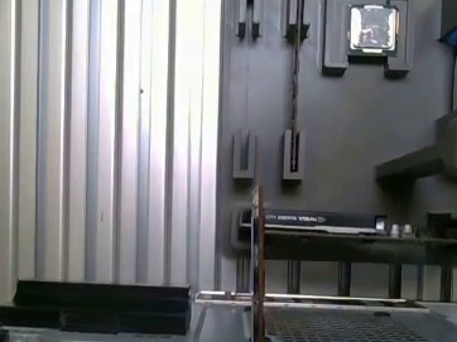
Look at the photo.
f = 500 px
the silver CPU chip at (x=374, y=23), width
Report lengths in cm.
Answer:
Around 3.4 cm across.
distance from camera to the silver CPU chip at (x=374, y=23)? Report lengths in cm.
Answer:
The silver CPU chip at (x=374, y=23) sits about 36.0 cm away.
